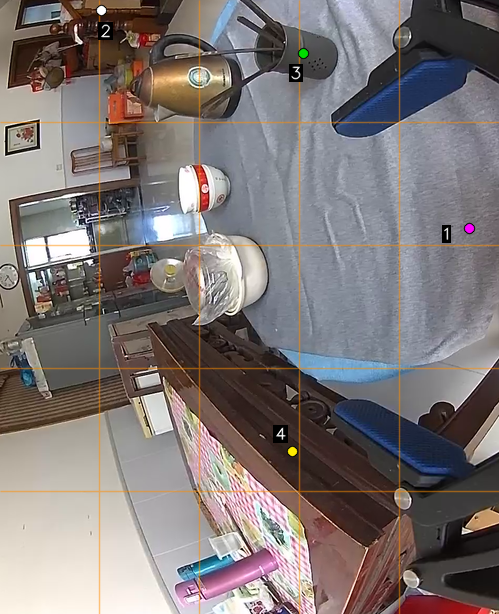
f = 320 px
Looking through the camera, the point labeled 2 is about 71.4 in away.
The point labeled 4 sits 17.9 in from the camera.
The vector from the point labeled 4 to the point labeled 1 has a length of 15.1 in.
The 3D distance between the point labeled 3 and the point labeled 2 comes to 125.2 in.
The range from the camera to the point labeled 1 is 11.2 in.
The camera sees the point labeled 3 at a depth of 13.0 in.
